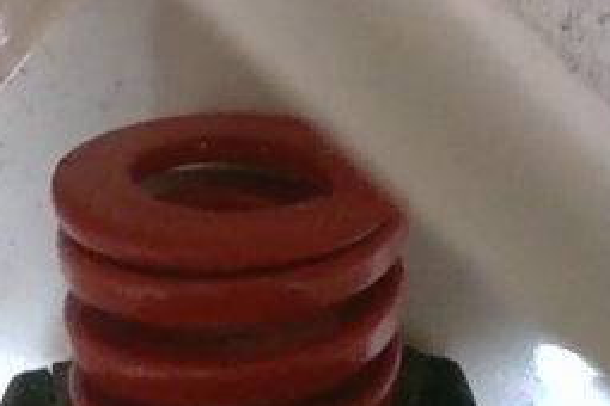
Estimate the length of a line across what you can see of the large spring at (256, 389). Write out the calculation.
Physical size ≈ 2.7 cm
Edge pixels: (72, 389), (391, 389)
Apparent size = 391 − 72 = 319 px
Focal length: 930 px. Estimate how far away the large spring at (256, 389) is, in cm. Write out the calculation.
Depth = focal length × physical size / apparent size = 930 × 2.7 / 319 = 7.9 cm
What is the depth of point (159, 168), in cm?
8.9
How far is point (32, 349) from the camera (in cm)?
10.6
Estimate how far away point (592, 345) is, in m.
0.09
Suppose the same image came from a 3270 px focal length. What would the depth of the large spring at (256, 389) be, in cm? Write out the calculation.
Depth = focal length × physical size / apparent size = 3270 × 2.7 / 319 = 27.7 cm
